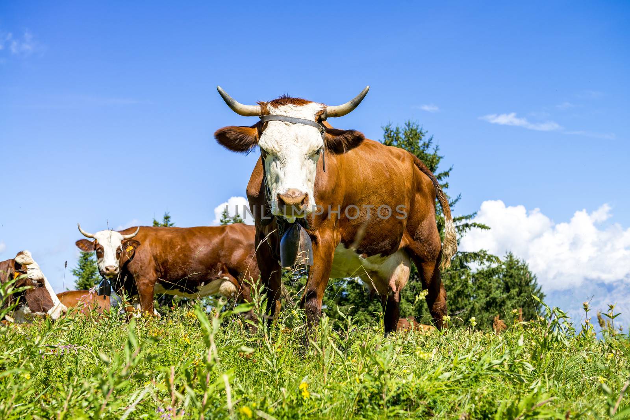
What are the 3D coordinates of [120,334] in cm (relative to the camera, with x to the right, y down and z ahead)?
(-146, 93, 362)

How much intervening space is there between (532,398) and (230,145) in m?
4.08

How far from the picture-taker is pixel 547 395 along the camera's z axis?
1821 mm

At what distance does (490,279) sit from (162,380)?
22.0 m

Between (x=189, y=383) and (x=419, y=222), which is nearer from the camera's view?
(x=189, y=383)

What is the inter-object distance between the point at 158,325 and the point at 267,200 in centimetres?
148

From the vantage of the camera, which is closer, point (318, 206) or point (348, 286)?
point (318, 206)

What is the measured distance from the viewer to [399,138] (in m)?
24.3

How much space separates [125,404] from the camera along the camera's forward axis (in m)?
1.83

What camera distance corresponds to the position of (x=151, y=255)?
12836mm

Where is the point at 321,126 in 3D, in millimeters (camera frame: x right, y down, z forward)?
(59, -815, 4680)

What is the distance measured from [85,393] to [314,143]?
3036 mm

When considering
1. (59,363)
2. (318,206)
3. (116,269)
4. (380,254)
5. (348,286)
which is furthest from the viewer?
(348,286)

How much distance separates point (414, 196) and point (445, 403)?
16.1 feet

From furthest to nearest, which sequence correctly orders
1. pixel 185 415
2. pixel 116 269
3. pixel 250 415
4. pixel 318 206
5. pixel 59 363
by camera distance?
pixel 116 269 > pixel 318 206 > pixel 59 363 > pixel 185 415 > pixel 250 415

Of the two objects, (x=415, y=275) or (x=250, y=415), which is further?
(x=415, y=275)

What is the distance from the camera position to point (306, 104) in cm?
480

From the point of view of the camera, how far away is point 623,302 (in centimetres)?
334

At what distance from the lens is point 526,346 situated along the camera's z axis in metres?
2.90

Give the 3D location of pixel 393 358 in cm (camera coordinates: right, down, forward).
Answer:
(37, 71, 229)

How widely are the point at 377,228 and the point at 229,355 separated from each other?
10.0 feet

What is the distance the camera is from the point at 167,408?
1.67 metres

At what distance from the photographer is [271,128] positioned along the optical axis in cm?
448
